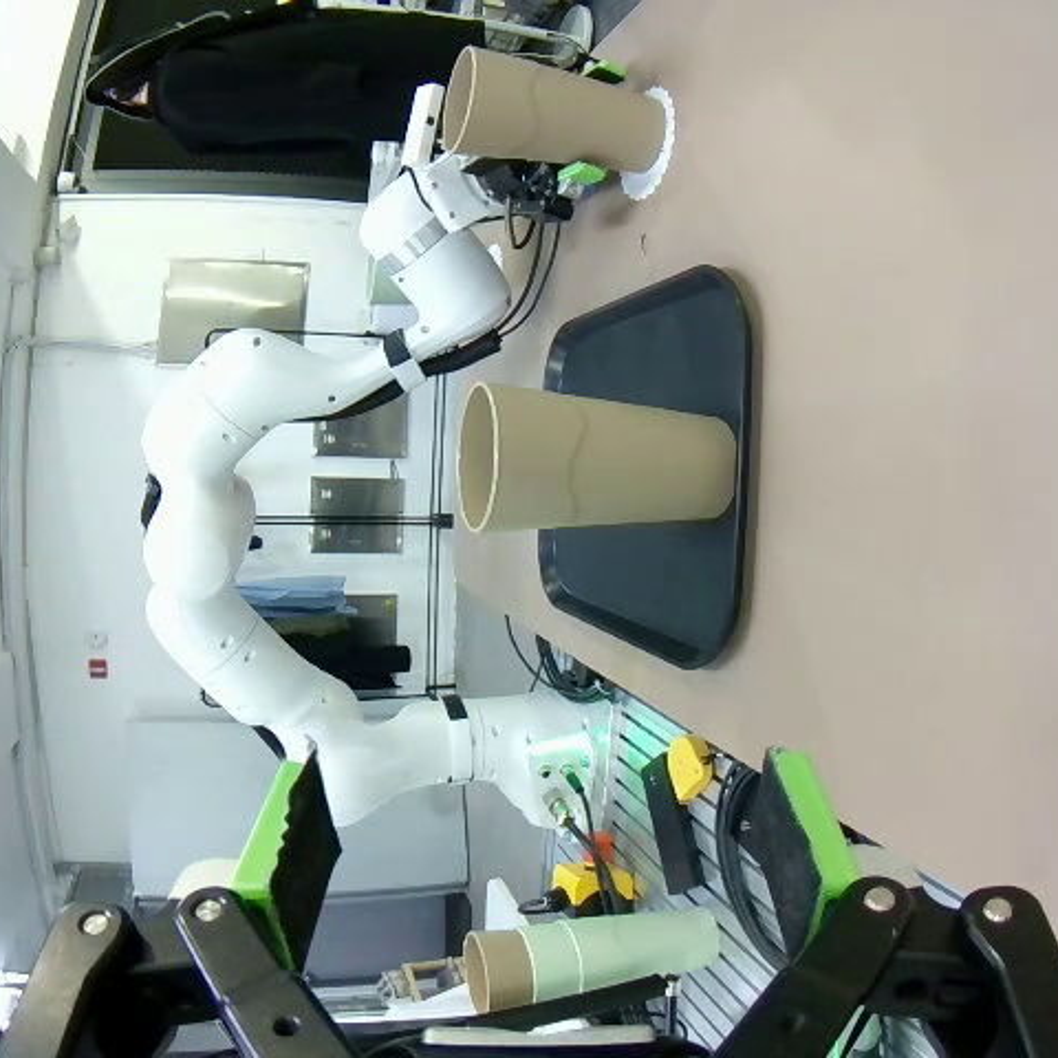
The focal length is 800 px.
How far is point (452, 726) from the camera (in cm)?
97.3
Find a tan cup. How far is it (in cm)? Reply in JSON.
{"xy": [549, 461], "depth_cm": 42.7}
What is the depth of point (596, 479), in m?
0.44
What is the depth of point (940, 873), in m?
0.31
